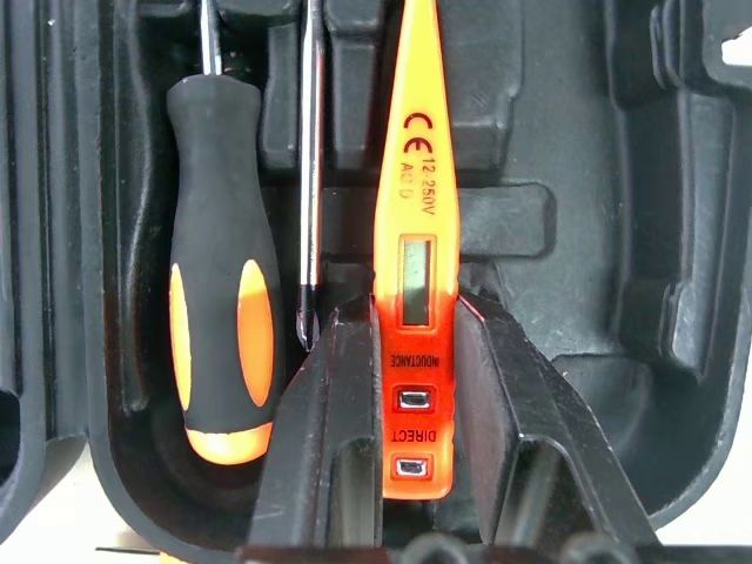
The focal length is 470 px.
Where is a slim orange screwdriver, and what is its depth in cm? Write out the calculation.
Pixel: (413, 235)
Endpoints: (373, 250), (460, 250)
Apparent size = 460 - 373 = 87 px
Real size ≈ 1.7 cm
Distance from the camera = focal length × real size / apparent size = 470 × 1.7 / 87 = 9.2 cm
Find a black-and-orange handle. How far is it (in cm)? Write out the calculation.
Pixel: (221, 340)
Endpoints: (215, 74), (233, 465)
Apparent size = √((233 - 215)² + (465 - 74)²) = 391 px
Real size ≈ 8.3 cm
Distance from the camera = focal length × real size / apparent size = 470 × 8.3 / 391 = 10.0 cm
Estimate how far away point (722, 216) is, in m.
0.103
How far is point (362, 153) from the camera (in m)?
0.104
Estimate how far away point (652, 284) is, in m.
0.113
